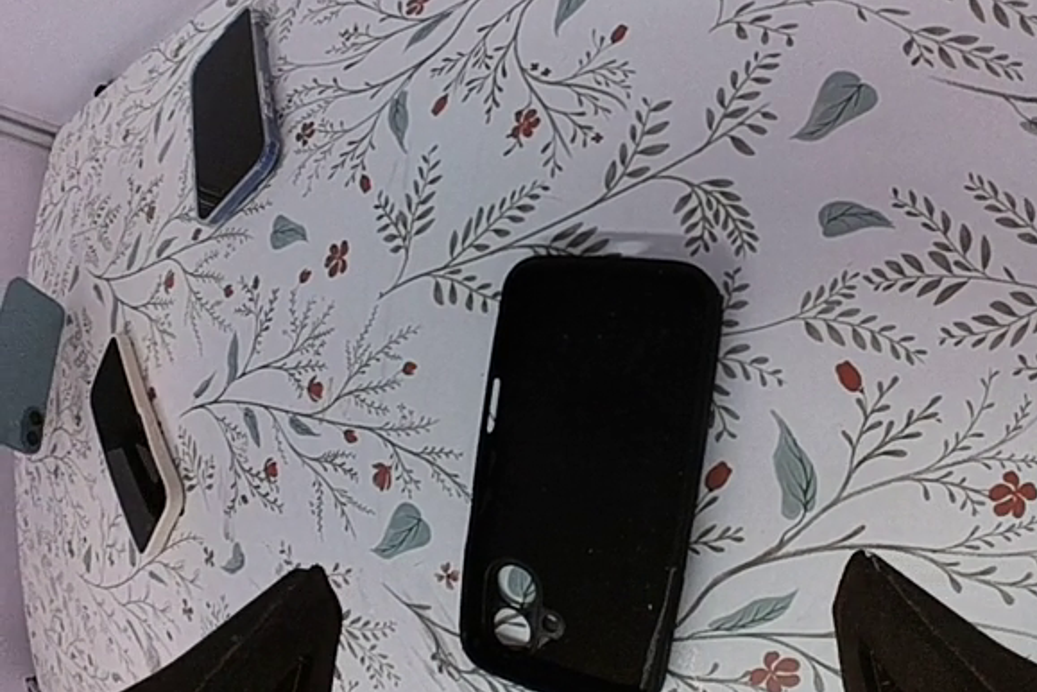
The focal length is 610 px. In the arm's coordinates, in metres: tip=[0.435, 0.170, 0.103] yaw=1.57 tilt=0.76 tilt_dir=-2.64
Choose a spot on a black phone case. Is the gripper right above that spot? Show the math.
Black phone case: pixel (591, 479)
Spot straight below the gripper: (712, 518)
Gap right in the picture ~ -0.037 m
Gap up in the picture ~ 0.014 m
Picture right, in the arm's axes = (cos(yaw), sin(yaw)) = (cos(1.57), sin(1.57)) = (0.001, 1.000)
Picture up, in the arm's axes = (-sin(yaw), cos(yaw)) = (-1.000, 0.001)
Move = gap right * picture right + gap up * picture up = -0.037 * (0.001, 1.000) + 0.014 * (-1.000, 0.001) = (-0.014, -0.037) m
Goal = tip + move = (0.435, 0.170) + (-0.014, -0.037) = (0.421, 0.133) m
Length of the move = sqrt((-0.014)**2 + (-0.037)**2) = 0.040 m
Lined up (within 0.02 m)? 0.040 >= 0.02, so no
